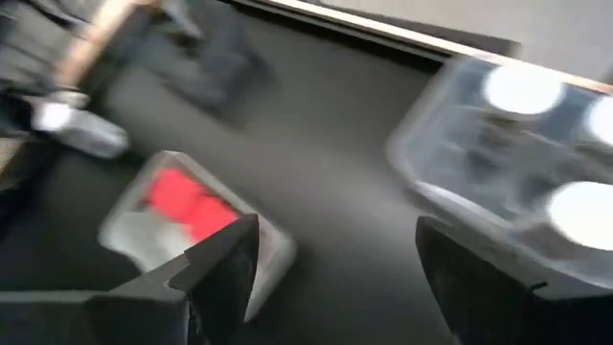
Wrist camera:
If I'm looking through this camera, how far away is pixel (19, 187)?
Roughly 565 mm.
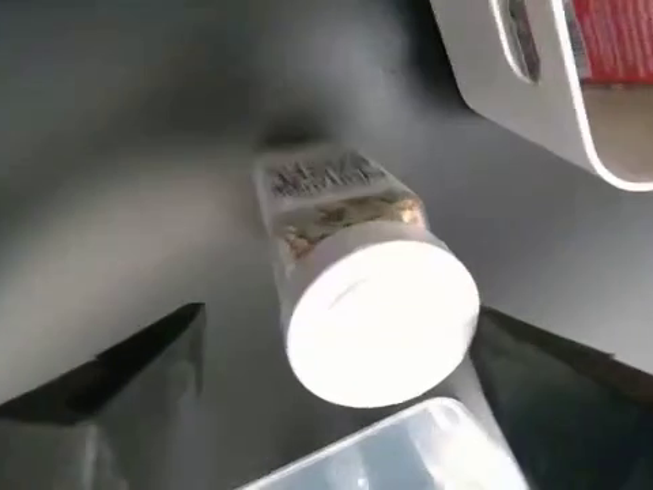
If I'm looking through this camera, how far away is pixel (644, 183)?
Roughly 133 mm.
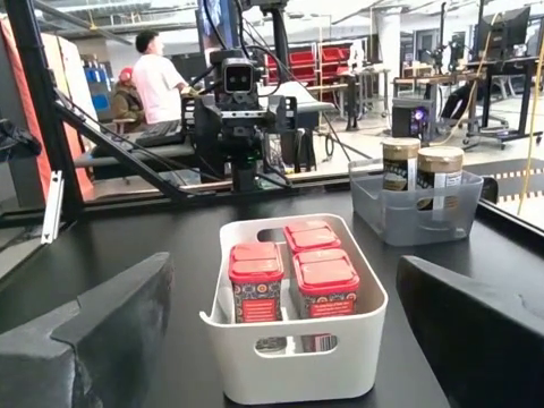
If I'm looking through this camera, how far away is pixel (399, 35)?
Roughly 4008 mm.
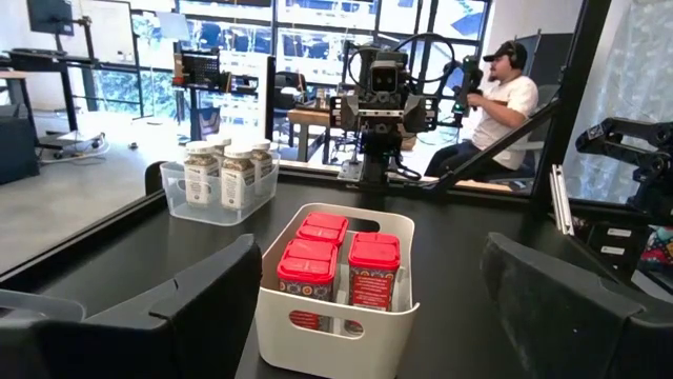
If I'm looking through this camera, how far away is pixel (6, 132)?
Roughly 2371 mm.
